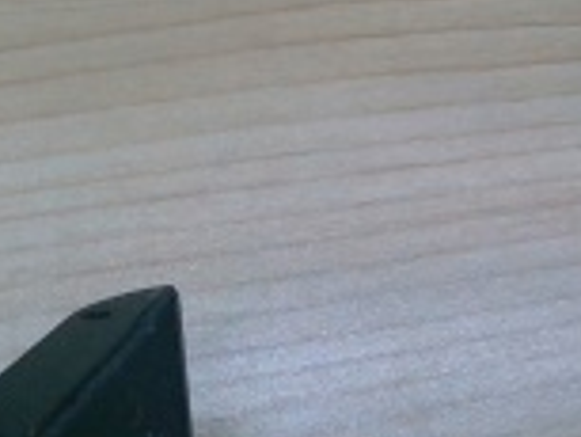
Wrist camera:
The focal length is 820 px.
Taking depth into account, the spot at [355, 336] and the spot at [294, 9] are 7 centimeters apart.
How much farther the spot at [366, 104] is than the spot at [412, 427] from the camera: 3 centimeters.
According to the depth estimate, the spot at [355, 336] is 12 centimeters from the camera.
